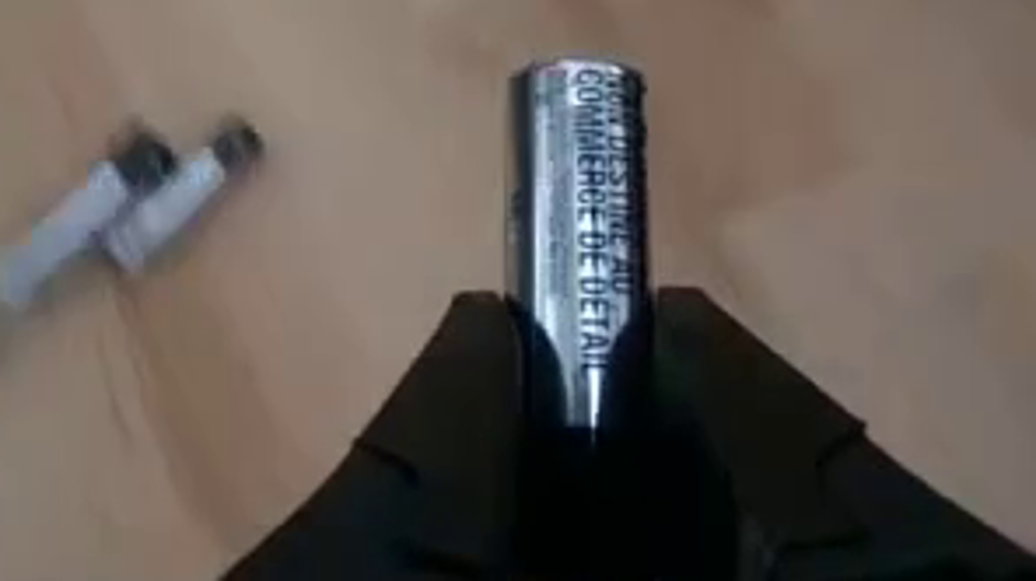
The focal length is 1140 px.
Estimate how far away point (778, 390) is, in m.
0.082
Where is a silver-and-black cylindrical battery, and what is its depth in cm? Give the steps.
Location: (575, 96)
Edges: (521, 331), (653, 326)
Size in the image = √((653 − 521)² + (331 − 326)²) = 132 px
Real size ≈ 1.2 cm
Depth = focal length × real size / size in the image = 1140 × 1.2 / 132 = 10.4 cm
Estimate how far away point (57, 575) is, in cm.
23.5
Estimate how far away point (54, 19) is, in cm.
28.1
